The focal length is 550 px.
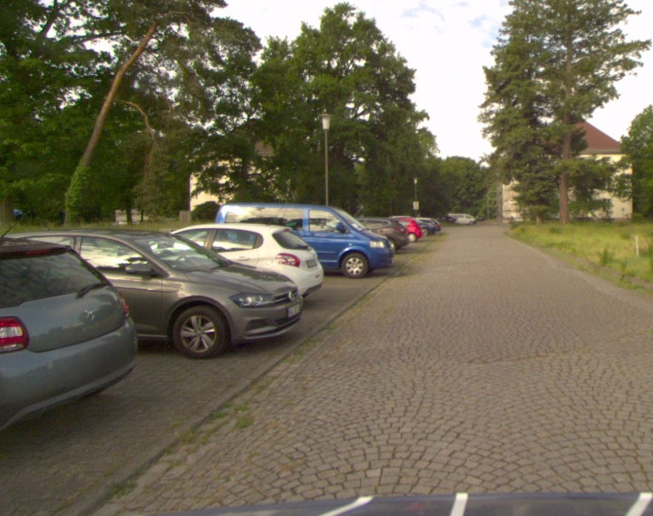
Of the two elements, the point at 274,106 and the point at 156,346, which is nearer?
the point at 156,346

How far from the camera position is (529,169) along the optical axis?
51.5 m

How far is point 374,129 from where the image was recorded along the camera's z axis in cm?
6492

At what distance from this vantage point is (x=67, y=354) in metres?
4.56

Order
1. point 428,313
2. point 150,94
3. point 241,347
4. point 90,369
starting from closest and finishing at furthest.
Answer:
1. point 90,369
2. point 241,347
3. point 428,313
4. point 150,94

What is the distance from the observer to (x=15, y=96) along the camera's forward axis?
130 feet

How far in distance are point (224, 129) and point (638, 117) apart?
5689cm

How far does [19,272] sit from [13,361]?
0.72 metres

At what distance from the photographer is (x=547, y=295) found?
34.6 ft

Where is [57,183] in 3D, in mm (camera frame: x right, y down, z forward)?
(-18101, -5440, 44587)

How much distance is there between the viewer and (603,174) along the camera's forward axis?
45981 mm

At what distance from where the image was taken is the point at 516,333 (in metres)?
7.30

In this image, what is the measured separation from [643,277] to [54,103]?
1682 inches

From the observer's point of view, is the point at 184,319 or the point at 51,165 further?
the point at 51,165

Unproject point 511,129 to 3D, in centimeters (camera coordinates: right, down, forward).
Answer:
(1861, -1278, 5129)

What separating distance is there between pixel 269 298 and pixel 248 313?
430 mm

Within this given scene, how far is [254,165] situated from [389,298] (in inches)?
1867

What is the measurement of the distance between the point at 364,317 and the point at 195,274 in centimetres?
330

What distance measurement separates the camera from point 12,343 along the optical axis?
4.23 metres

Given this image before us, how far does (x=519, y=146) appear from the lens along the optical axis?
49.3 meters

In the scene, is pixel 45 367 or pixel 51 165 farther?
pixel 51 165

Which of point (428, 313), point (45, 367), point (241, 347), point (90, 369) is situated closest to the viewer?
point (45, 367)

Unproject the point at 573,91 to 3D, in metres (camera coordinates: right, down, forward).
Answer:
(24.43, -16.42, 49.12)
